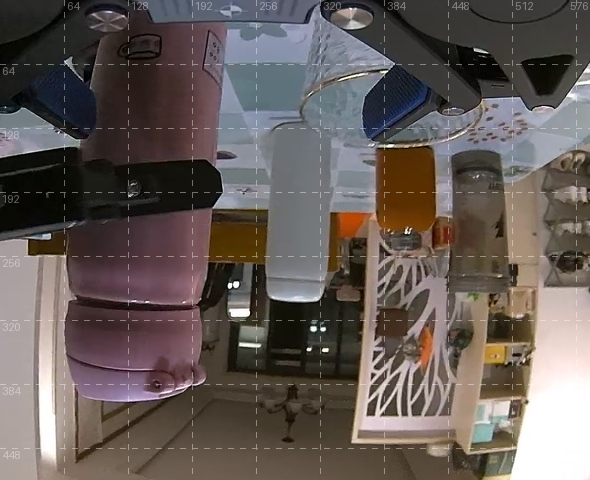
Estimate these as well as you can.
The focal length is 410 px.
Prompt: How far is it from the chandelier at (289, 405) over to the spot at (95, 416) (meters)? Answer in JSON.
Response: {"value_m": 2.18}

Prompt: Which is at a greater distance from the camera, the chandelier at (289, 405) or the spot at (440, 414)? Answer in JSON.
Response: {"value": "chandelier at (289, 405)"}

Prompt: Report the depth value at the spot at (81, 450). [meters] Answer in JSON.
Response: {"value_m": 3.23}

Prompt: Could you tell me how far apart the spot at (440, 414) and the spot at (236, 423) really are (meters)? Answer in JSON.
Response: {"value_m": 3.23}

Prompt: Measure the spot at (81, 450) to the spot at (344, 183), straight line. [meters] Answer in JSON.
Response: {"value_m": 3.89}

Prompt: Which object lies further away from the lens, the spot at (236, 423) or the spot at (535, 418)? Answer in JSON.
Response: {"value": "spot at (236, 423)"}

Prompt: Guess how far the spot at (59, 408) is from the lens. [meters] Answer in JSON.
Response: {"value_m": 2.89}

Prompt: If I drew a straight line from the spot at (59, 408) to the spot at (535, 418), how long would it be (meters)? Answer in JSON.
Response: {"value_m": 3.83}

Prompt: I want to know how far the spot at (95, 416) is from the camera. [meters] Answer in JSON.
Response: {"value_m": 3.52}

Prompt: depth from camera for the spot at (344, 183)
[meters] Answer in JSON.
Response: {"value_m": 0.72}

